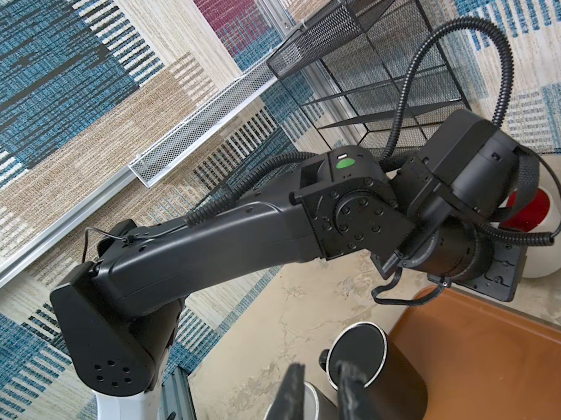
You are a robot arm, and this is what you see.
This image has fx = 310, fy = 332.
Query: In the camera image, if the gripper moves a little to the left, is it moving away from or toward the red-lined white mug?
Result: away from
Query: Suppose the red-lined white mug gets flicked horizontally so it leaves the picture as soon as possible. Does it go left or right?
Result: right
